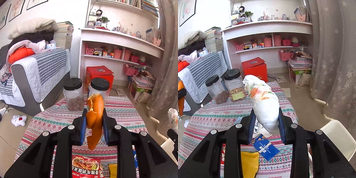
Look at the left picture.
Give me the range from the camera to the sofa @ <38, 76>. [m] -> 0.501 meters.
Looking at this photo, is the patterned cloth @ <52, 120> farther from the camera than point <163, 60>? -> No.
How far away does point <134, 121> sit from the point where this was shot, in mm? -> 389 millimeters.
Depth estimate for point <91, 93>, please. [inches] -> 15.6 inches.
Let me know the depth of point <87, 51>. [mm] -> 977 millimeters.
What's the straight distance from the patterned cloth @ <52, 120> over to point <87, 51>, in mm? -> 878 millimeters.
